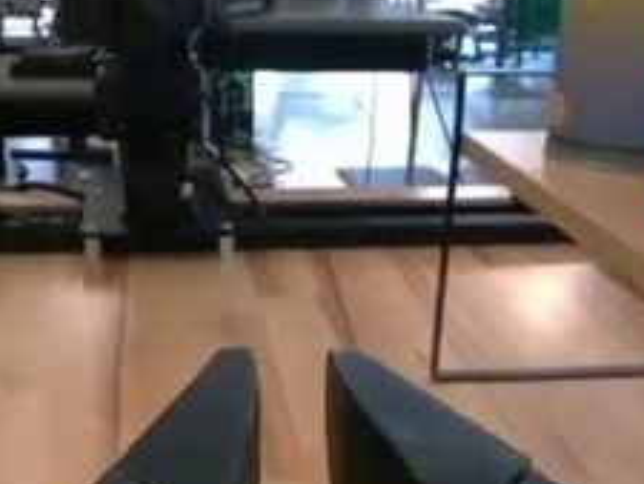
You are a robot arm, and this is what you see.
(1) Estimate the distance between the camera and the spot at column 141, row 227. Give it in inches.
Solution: 29.2 in.
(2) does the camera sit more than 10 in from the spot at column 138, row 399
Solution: Yes.
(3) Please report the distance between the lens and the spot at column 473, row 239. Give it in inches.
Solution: 32.1 in.
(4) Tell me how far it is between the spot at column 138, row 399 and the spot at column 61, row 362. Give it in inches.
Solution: 2.7 in.
